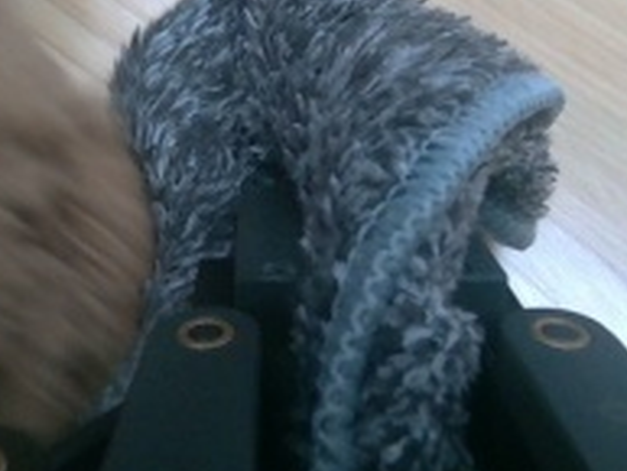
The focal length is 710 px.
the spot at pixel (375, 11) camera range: 93 mm.
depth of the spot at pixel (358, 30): 91 mm.
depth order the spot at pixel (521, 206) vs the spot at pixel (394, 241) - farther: The spot at pixel (521, 206).
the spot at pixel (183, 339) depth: 74 mm.
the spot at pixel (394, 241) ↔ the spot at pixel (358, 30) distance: 33 mm.
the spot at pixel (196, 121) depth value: 111 mm.
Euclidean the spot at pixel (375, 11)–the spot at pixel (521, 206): 42 mm.
